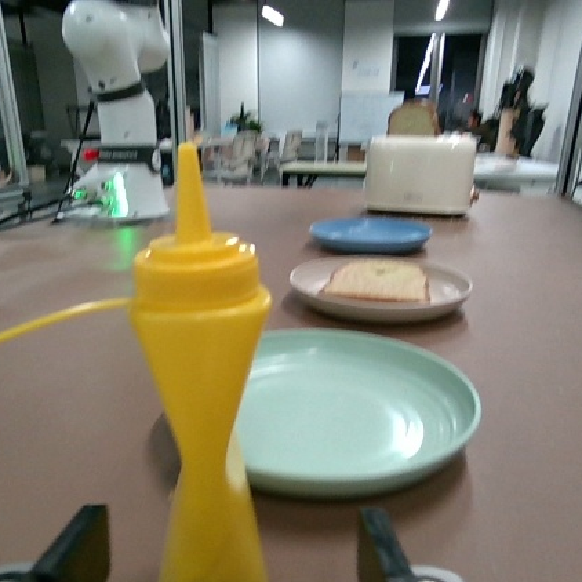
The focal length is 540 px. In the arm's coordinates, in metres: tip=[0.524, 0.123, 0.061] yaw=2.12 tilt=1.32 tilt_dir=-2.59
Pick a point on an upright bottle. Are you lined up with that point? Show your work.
Upright bottle: pixel (202, 414)
Where the gripper would land, going straight down: below the picture
Gap right in the picture ≈ -0.009 m
Gap up in the picture ≈ 0.008 m
Picture right, in the arm's axes = (cos(yaw), sin(yaw)) = (cos(2.12), sin(2.12)) = (-0.522, 0.853)
Picture up, in the arm's axes = (-sin(yaw), cos(yaw)) = (-0.853, -0.522)
Move = gap right * picture right + gap up * picture up = -0.009 * (-0.522, 0.853) + 0.008 * (-0.853, -0.522) = (-0.002, -0.012) m
Goal = tip + move = (0.524, 0.123) + (-0.002, -0.012) = (0.522, 0.111) m
Length of the move = sqrt((-0.002)^2 + (-0.012)^2) = 0.012 m
Lined up (within 0.02 m)? 0.012 < 0.02, so yes
